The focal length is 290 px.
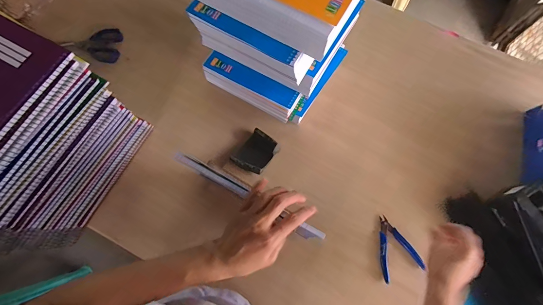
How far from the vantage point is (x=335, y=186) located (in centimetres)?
65.0

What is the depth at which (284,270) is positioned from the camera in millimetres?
626

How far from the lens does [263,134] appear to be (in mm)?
654

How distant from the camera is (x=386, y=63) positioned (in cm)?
82.6

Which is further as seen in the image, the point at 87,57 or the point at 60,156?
the point at 87,57

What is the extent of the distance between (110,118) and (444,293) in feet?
2.11

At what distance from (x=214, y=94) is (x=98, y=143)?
306 mm

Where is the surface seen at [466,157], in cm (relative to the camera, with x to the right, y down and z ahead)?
(49.0, 1.2, 71.9)

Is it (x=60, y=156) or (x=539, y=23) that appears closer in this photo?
(x=60, y=156)

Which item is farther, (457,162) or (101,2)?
(101,2)

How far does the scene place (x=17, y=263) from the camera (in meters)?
1.47

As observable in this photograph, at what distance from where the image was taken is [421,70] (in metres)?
0.81

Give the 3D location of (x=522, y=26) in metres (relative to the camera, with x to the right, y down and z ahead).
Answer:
(1.613, -0.810, 1.835)

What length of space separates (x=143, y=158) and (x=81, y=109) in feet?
0.82

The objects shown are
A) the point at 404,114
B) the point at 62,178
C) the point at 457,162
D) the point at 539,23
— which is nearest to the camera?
the point at 62,178

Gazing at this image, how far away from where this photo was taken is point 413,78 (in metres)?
0.81

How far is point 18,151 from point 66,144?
0.07m

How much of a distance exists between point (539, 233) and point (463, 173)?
18.2cm

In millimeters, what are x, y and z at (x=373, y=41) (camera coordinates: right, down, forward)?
(293, -321, 822)

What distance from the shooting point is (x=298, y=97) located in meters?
0.59

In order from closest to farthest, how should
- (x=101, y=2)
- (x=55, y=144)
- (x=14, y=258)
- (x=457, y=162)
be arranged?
(x=55, y=144)
(x=457, y=162)
(x=101, y=2)
(x=14, y=258)

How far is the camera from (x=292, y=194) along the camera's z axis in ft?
1.29

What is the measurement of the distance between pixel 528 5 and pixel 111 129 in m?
2.52
